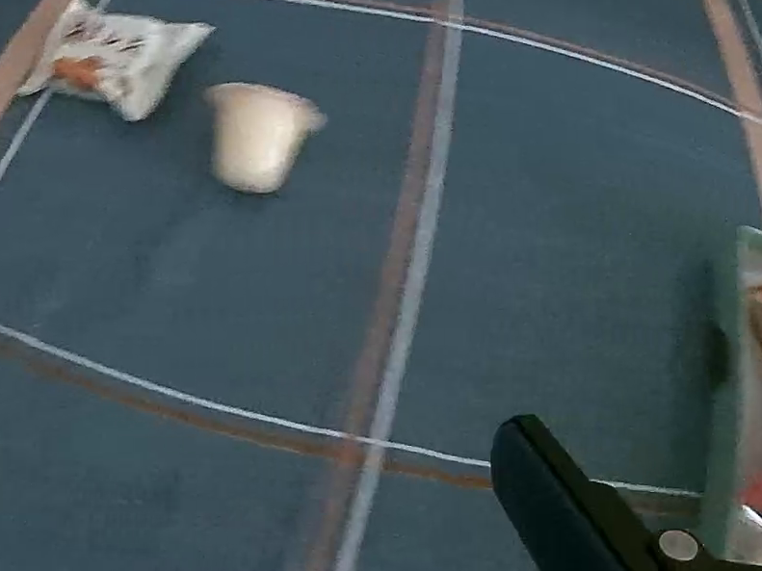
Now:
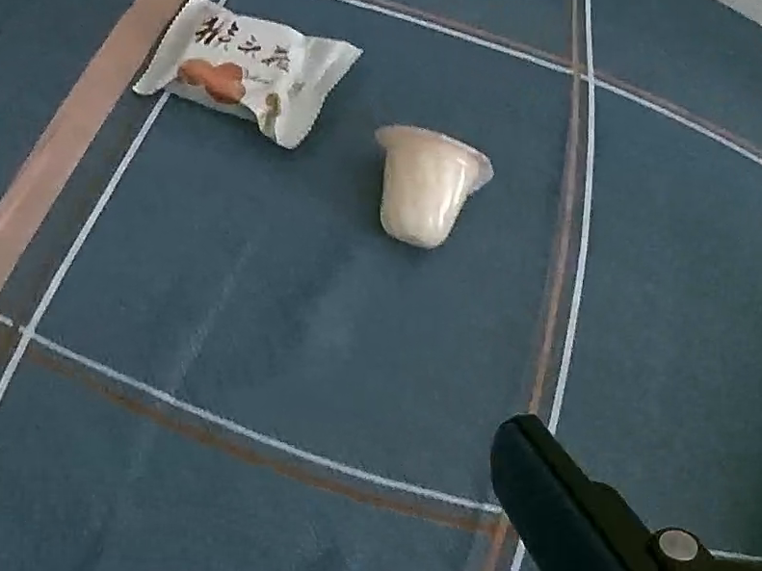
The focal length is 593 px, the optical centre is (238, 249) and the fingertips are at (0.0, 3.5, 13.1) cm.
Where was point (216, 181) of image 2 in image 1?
[83, 159]
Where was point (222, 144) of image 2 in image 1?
[91, 128]
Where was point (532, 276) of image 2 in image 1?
[380, 214]
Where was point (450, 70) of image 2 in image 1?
[305, 36]
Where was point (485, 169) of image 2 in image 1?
[316, 116]
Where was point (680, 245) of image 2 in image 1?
[557, 171]
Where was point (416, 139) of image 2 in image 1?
[238, 94]
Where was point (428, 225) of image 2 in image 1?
[255, 171]
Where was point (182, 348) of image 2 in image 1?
[48, 300]
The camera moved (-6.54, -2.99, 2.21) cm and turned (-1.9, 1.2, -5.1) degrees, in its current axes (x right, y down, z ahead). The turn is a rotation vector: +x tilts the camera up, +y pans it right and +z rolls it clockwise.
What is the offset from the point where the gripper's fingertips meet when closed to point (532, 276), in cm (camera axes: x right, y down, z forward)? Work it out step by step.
Match in image 1: (380, 214)
Lens distortion: too large to triangulate
Depth by eye ~ 22.2 cm
Right of the camera ~ 12.0 cm
Down from the camera ~ 1.1 cm
From the fingertips = (right, down, depth) - fingertips = (12.0, 1.1, 22.2) - (0.0, 3.5, 13.1) = (12.0, -2.4, 9.1) cm
Is that point where the fingertips would close? no
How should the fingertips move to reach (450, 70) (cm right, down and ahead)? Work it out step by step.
Match in image 1: (305, 36)
Lens distortion: too large to triangulate
Depth by eye ~ 27.0 cm
Right of the camera ~ 10.4 cm
Down from the camera ~ -8.8 cm
From the fingertips = (right, down, depth) - fingertips = (10.4, -8.8, 27.0) - (0.0, 3.5, 13.1) = (10.4, -12.3, 13.9) cm
Is that point where the fingertips would close? no
